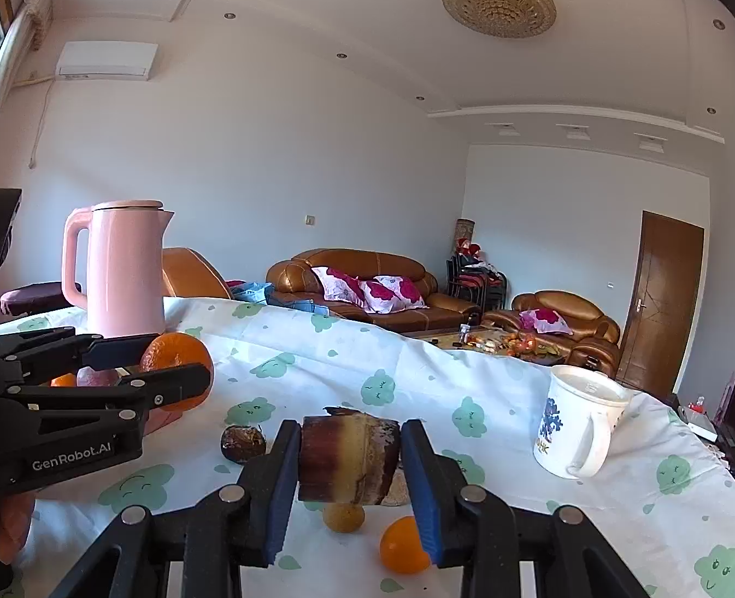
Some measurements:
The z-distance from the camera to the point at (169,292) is 1.24 m.
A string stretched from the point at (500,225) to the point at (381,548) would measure 4.64 m.
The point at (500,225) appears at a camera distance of 4.27 m.
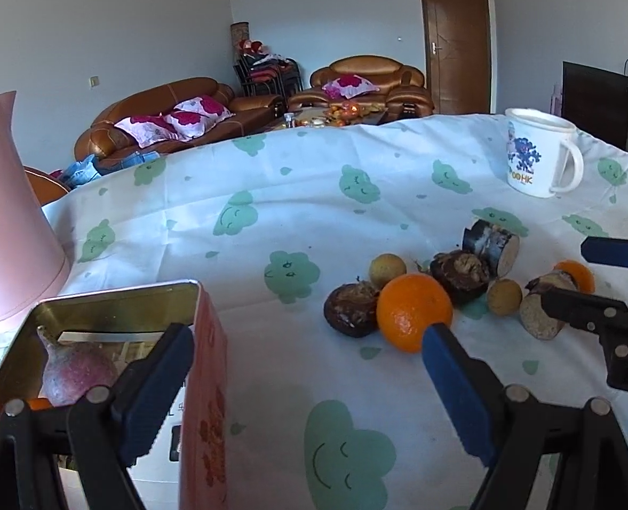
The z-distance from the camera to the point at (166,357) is 0.09 m.
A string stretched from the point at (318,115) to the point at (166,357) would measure 2.25 m.
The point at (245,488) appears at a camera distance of 0.13 m.
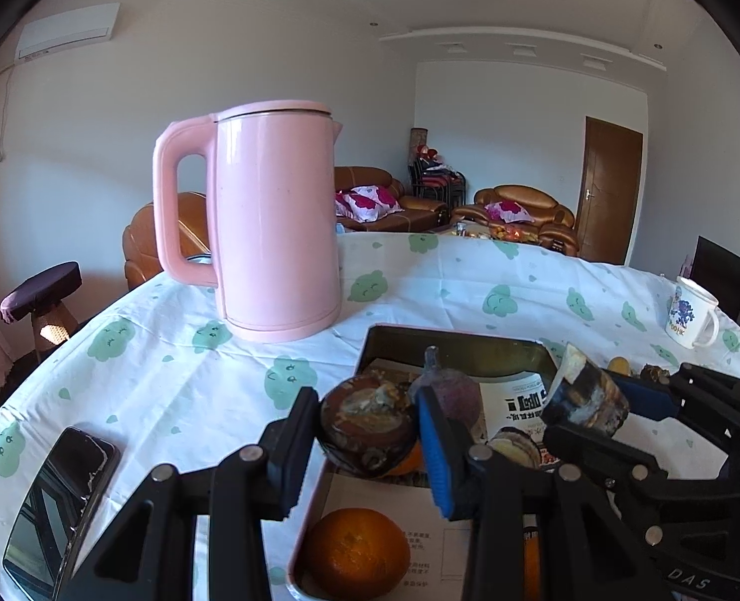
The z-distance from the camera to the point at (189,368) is 0.24 m.
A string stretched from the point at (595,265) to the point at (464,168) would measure 4.16 m.
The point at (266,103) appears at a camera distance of 0.20 m.
